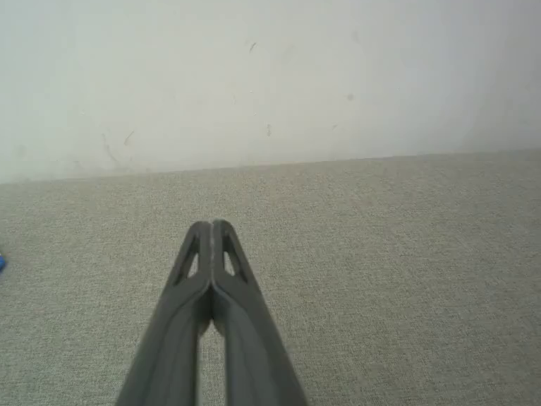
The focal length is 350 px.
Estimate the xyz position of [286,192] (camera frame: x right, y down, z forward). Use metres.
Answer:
(0.016, -0.011, 0.380)

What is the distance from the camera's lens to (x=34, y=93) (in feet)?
1.433

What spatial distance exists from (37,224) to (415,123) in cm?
56.6

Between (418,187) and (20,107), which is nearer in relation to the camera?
(418,187)

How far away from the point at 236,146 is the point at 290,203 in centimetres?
22.7

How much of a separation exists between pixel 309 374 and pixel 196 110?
1.290 ft

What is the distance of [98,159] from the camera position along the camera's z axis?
1.722ft

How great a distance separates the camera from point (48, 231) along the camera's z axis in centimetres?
32.8

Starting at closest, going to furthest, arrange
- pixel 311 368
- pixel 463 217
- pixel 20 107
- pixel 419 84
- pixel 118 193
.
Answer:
pixel 311 368
pixel 463 217
pixel 118 193
pixel 20 107
pixel 419 84

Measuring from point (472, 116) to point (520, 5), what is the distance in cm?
17.1

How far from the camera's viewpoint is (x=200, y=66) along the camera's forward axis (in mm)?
459

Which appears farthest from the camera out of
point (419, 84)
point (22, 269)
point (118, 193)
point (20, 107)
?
point (419, 84)

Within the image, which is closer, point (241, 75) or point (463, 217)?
point (463, 217)

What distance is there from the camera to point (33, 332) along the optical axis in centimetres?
23.7

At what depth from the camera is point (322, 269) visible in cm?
29.1

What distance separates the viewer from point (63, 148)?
1.641 feet

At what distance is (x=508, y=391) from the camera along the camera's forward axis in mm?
222

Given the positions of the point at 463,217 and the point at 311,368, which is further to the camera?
the point at 463,217

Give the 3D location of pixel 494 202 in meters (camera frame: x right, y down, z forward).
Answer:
(0.215, -0.001, 0.362)

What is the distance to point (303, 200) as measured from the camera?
0.368 m

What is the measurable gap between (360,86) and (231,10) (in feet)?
0.731

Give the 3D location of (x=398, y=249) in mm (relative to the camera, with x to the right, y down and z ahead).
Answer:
(106, 39, 308)

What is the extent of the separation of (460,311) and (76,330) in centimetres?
27.4
